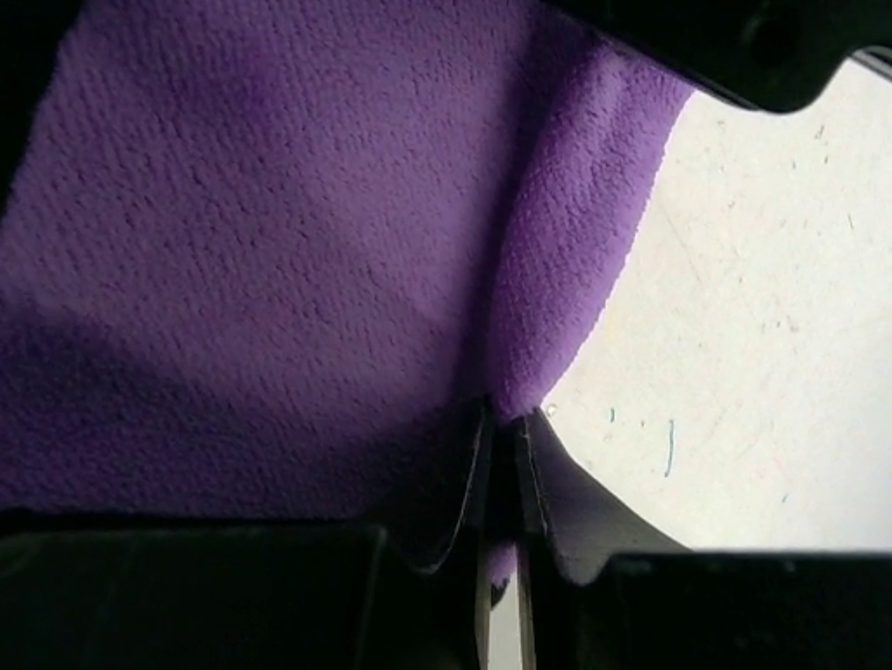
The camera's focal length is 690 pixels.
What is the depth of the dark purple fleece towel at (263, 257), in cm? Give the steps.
Real span: about 10.4 cm
Edge pixels: (23, 163), (559, 373)
Span in pixels = sqrt((559 - 23)^2 + (373 - 163)^2) = 576 px
Distance from the camera = focal length * real span / span in pixels = 690 * 10.4 / 576 = 12.5 cm
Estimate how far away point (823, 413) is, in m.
0.35
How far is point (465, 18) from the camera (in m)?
0.14
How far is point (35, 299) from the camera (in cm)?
10.8
